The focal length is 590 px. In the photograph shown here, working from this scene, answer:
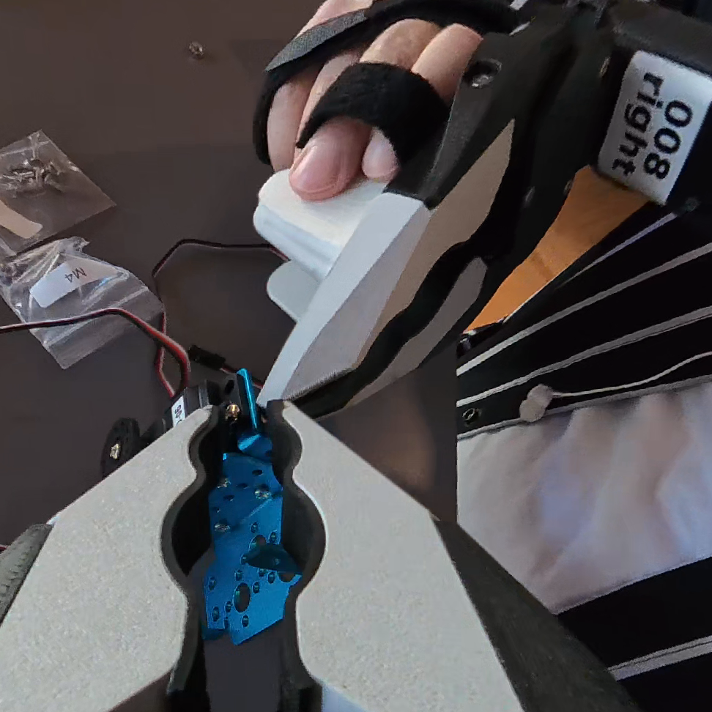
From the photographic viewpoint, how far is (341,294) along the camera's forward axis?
15.9 centimetres

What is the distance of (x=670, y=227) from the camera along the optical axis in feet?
1.117

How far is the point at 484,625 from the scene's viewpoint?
0.250 feet

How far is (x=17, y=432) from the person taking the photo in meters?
0.171

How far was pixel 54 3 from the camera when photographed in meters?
0.282

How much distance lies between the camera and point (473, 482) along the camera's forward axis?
0.340 m

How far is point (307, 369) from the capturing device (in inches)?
6.14

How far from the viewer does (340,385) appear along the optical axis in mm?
166

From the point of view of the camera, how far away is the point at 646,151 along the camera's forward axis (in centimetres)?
23.3
